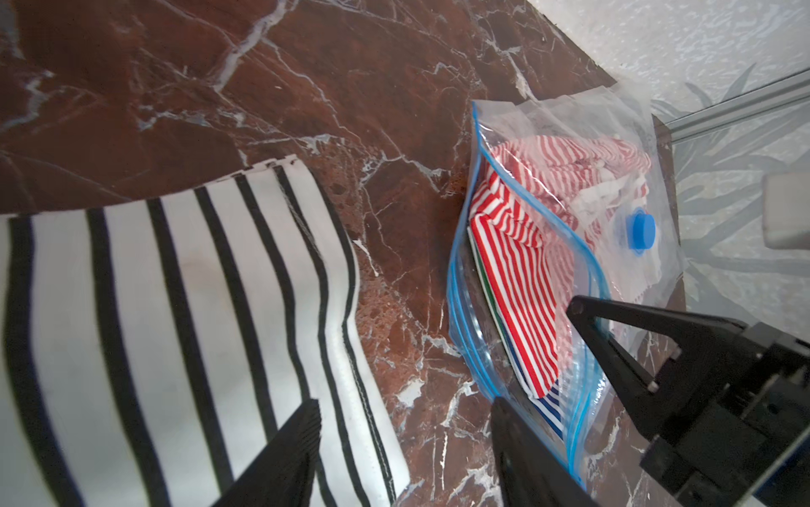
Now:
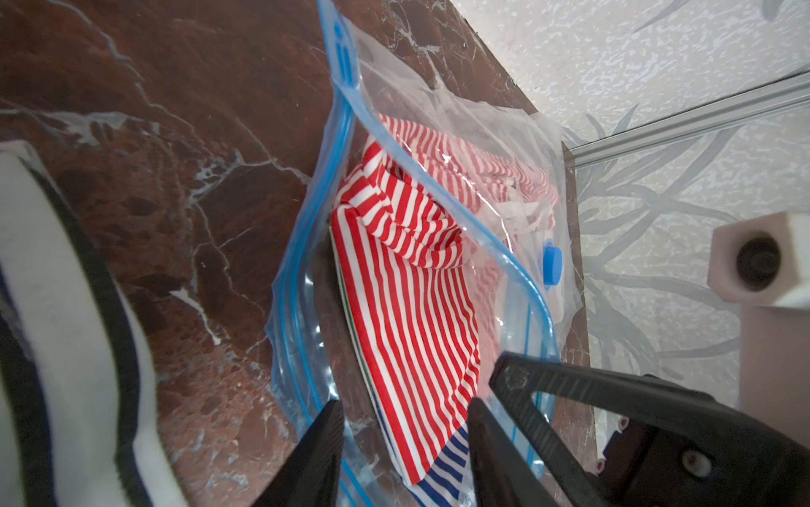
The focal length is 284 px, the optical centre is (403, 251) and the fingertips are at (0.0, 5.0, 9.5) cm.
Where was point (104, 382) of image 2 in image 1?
[344, 280]
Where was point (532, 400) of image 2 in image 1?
[593, 322]
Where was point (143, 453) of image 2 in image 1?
[350, 328]
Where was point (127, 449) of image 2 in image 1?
[345, 321]
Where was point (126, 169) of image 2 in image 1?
[331, 167]
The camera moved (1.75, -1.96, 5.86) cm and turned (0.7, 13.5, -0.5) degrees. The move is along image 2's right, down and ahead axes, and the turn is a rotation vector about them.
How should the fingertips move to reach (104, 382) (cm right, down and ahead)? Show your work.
Same point in image 1: (344, 280)
Lens distortion: small
Without the rotation = (344, 280) rotated by (-0.7, -13.5, 0.5) degrees = (269, 285)
Parallax in x = 269 - 104 = 165 px
Pixels from centre = 269 - 403 = -134 px
Depth = (focal length * move right - pixels from centre * move ahead) / parallax = (284 * 1.75 - (-134) * 5.86) / 165 = (497 - (-785.24)) / 165 = 1282.24 / 165 = 7.8 cm
Right of the camera: about -8.2 cm
Down from the camera: about 3.4 cm
From the fingertips = (right, down, depth) - fingertips = (-8.2, 3.4, 7.8) - (0.0, 5.0, 9.5) = (-8.2, -1.6, -1.7) cm
Would the fingertips close on that exact spot? no
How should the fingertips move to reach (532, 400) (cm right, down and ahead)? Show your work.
Same point in image 1: (593, 322)
Lens distortion: small
Without the rotation = (593, 322) rotated by (-0.7, -13.5, 0.5) degrees = (508, 319)
Parallax in y = 319 - 400 = -81 px
Pixels from centre = 319 - 251 = 68 px
Depth = (focal length * move down - pixels from centre * move ahead) / parallax = (284 * (-1.96) - 68 * 5.86) / (-81) = (-556.64 - 398.48) / (-81) = -955.12 / (-81) = 11.8 cm
Right of the camera: about 5.4 cm
Down from the camera: about 5.8 cm
From the fingertips = (right, down, depth) - fingertips = (5.4, 5.8, 11.8) - (0.0, 5.0, 9.5) = (5.4, 0.8, 2.3) cm
Would the fingertips close on that exact spot? no
